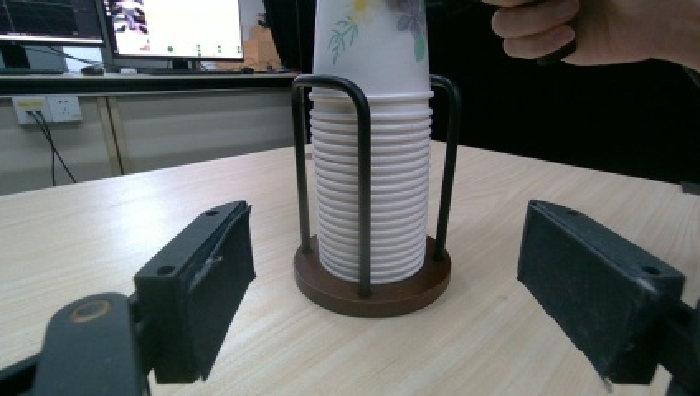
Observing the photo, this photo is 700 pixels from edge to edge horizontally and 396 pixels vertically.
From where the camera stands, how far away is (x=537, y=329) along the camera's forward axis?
0.198 meters

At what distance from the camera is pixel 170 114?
1.441m

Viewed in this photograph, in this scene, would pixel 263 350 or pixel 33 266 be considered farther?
pixel 33 266

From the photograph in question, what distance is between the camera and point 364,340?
188 mm

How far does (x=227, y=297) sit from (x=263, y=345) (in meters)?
0.114

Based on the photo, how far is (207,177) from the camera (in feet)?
1.472

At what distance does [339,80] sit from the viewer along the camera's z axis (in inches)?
6.74

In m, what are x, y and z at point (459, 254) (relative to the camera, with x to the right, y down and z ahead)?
(0.084, 0.043, 0.274)

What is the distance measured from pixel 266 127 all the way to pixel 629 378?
5.876ft

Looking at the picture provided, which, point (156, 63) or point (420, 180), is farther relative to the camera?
point (156, 63)

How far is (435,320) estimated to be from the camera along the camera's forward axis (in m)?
0.203

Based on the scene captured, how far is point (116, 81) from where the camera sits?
1.251 meters

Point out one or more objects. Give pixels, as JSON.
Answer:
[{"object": "wire cup holder", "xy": [372, 302]}]

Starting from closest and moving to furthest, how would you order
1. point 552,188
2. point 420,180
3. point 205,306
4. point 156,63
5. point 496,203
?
point 205,306
point 420,180
point 496,203
point 552,188
point 156,63

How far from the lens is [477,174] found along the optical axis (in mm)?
480

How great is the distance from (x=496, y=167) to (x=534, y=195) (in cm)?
11.5

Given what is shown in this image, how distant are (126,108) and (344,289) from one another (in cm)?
145.2

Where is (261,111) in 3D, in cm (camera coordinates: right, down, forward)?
(-42.4, -41.6, 171.3)
